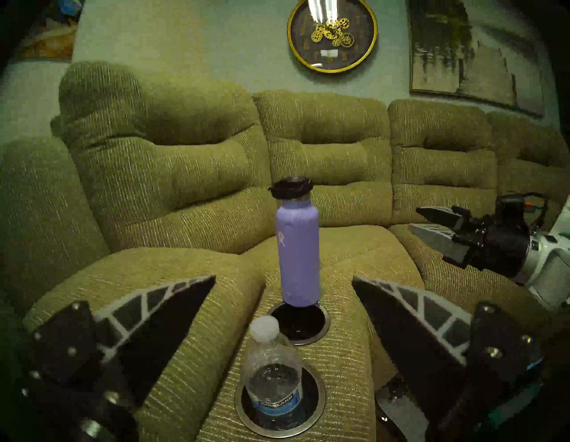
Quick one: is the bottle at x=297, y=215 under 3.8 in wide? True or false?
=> true
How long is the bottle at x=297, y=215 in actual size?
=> 0.231 m
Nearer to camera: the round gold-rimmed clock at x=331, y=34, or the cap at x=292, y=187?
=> the cap
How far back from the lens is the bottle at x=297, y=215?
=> 0.341 m
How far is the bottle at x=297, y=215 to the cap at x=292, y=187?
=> 0.045 m
